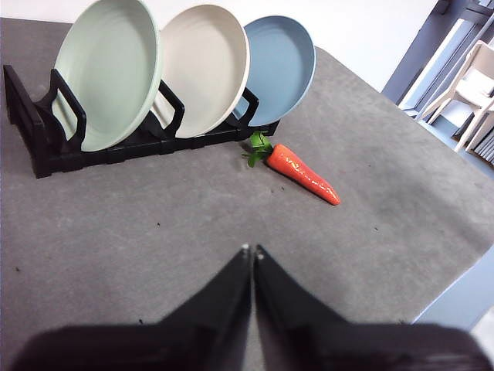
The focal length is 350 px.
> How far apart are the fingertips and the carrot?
44.4 cm.
